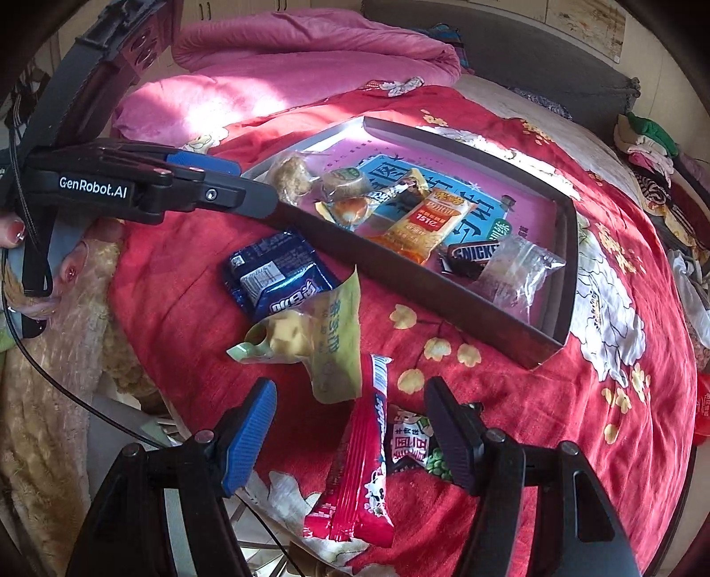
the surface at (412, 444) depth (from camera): 0.120m
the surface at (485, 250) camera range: 0.185m
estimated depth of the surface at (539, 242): 0.215m
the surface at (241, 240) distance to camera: 0.219m
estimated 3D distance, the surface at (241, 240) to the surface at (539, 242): 0.281m
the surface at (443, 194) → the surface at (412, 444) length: 0.190m
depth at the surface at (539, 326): 0.165m
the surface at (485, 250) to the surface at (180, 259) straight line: 0.260m
